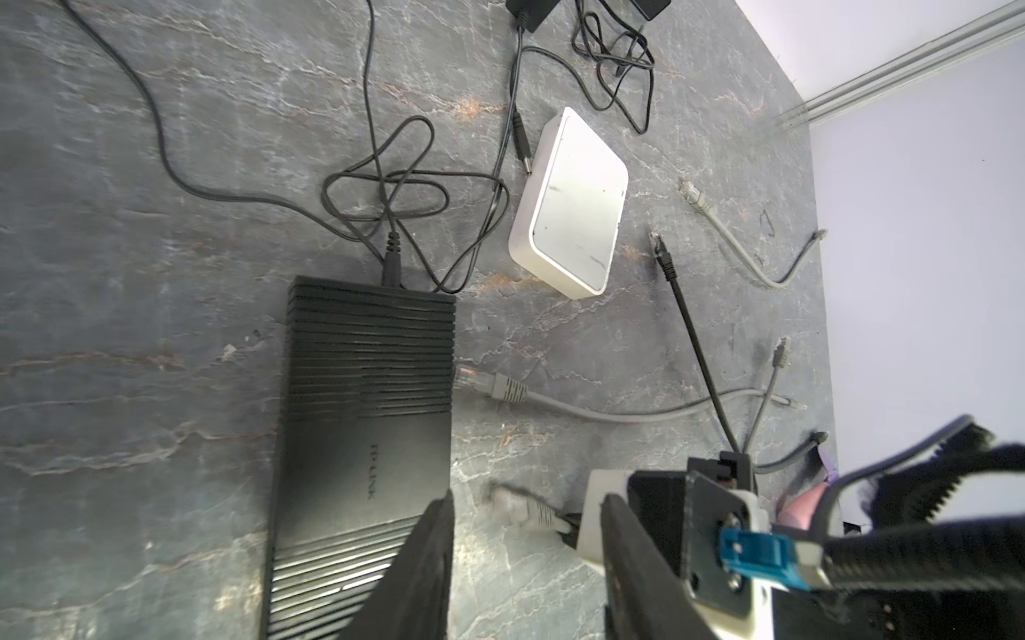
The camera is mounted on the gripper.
The actual length of the white box located at (x=564, y=234) is close to 10.7cm.
